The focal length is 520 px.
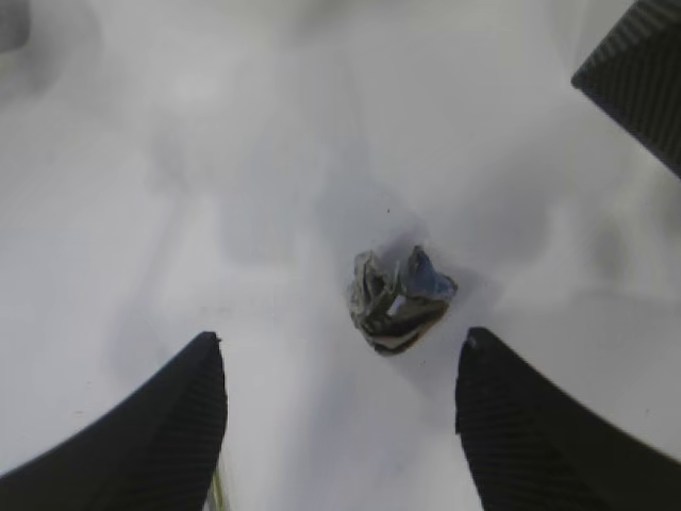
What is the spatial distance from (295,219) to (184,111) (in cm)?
5.1

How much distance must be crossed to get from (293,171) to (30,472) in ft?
0.395

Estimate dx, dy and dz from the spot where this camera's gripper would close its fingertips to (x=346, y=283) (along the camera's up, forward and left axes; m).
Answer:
(0.009, 0.054, -0.002)

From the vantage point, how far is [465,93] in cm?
17.1

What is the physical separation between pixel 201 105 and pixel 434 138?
78mm

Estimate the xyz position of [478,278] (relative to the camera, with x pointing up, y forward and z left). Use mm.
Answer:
(-14, 174, -45)

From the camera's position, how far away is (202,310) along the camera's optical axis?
0.177 metres

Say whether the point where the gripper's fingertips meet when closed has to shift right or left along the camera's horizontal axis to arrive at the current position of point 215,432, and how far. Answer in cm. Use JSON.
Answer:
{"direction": "left", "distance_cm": 2.5}

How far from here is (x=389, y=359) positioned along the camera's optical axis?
0.578 feet

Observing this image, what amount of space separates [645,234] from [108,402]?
188 mm

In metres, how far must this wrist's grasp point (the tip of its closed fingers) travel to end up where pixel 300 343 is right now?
0.058

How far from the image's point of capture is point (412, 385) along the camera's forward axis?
17.6cm

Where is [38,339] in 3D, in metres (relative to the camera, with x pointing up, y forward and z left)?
(-0.035, 0.179, 0.103)

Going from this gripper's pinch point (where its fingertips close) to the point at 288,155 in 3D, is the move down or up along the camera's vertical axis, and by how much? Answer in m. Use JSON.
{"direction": "up", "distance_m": 0.052}

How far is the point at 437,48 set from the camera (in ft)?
0.559

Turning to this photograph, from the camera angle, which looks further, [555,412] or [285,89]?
[285,89]

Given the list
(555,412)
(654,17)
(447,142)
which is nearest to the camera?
(555,412)

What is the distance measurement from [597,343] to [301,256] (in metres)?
0.103

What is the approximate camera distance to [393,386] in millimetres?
177

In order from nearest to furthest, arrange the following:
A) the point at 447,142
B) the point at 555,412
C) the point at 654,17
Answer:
the point at 555,412 → the point at 654,17 → the point at 447,142

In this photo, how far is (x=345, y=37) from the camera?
17.1 centimetres

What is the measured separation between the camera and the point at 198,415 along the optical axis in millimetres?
98

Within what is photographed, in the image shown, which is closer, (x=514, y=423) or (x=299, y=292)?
(x=514, y=423)

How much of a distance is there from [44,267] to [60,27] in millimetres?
80

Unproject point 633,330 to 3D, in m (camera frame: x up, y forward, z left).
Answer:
(-0.031, 0.174, -0.096)

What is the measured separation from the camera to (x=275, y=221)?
175mm

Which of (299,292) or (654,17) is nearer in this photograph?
(654,17)
